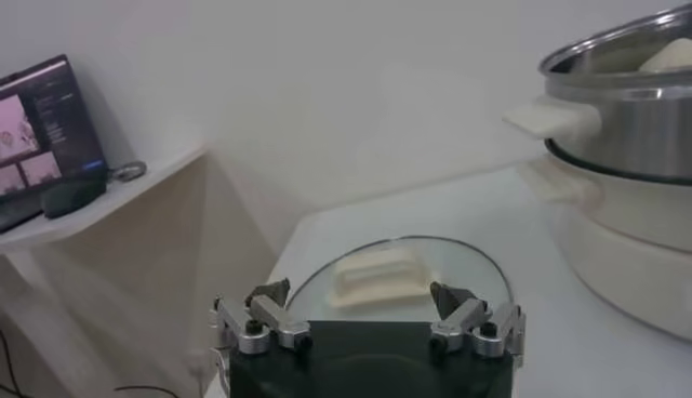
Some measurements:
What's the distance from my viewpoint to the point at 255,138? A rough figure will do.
0.74 meters

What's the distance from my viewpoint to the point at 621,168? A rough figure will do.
0.26 meters

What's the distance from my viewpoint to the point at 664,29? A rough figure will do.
0.37 meters

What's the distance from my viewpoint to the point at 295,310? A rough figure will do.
0.47 meters

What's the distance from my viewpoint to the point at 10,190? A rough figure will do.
0.80 meters

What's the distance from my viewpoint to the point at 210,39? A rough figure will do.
0.68 meters

